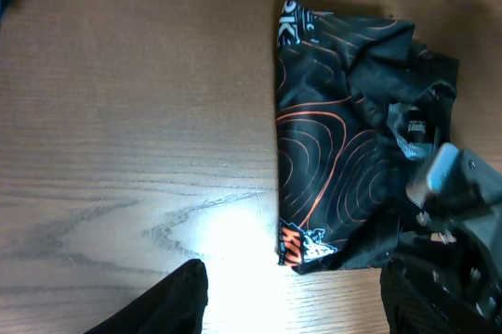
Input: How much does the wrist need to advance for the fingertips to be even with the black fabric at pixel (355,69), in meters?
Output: roughly 0.197 m
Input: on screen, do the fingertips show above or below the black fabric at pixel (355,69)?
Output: below
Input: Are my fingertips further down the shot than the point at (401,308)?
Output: no
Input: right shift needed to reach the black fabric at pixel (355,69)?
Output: yes
